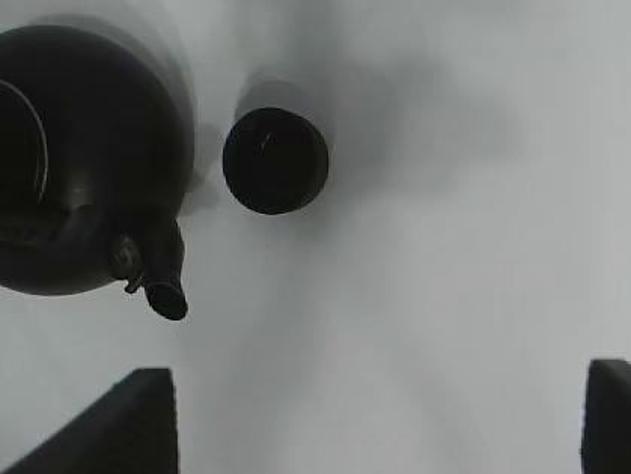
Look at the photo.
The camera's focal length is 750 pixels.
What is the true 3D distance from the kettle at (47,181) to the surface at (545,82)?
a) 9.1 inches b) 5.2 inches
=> a
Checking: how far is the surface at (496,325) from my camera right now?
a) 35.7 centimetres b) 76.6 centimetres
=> a
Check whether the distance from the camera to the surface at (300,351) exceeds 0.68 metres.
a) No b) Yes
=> a
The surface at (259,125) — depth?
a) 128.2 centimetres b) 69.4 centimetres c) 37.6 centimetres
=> c
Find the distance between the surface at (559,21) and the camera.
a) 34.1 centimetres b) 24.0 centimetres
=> a
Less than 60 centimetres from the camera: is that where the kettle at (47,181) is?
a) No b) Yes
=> b
